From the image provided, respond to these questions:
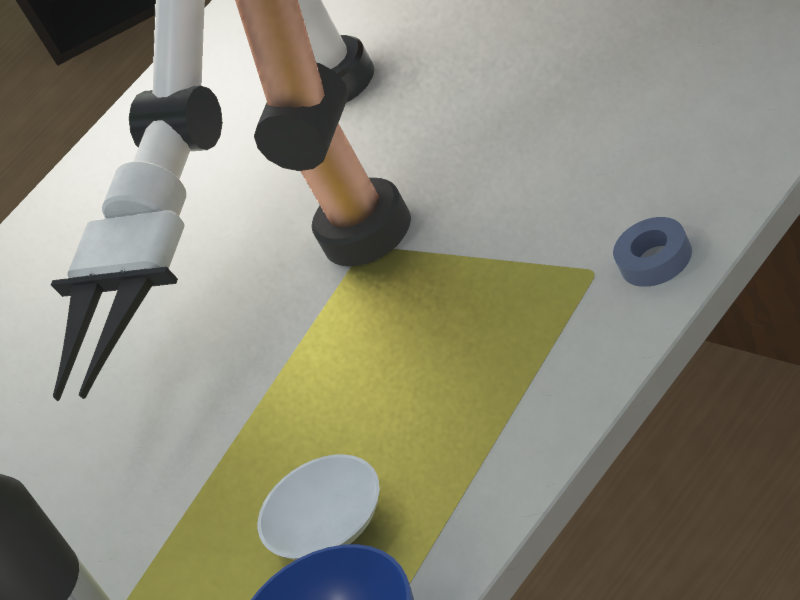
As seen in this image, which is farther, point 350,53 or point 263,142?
point 350,53

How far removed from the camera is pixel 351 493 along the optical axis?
1.968 meters

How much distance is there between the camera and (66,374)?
2.033 meters

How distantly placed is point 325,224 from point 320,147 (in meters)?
0.116

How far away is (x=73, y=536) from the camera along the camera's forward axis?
2.077m

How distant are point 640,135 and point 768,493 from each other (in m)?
0.639

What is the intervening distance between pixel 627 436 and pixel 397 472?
0.189 m

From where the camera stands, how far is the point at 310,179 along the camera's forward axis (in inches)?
84.21

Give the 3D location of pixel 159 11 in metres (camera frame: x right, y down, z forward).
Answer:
(-0.213, -0.255, 2.160)

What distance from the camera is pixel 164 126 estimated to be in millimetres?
2138

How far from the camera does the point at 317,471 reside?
1.983 meters

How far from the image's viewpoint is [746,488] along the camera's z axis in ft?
8.756

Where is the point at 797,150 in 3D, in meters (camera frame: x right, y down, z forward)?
(0.335, -0.126, 2.055)

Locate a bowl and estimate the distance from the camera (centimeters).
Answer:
(319, 506), 197.4 centimeters

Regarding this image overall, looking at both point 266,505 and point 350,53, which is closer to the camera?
point 266,505

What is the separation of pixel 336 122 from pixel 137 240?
200 millimetres

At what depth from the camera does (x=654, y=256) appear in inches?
78.88

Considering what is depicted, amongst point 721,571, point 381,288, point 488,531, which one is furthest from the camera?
point 721,571
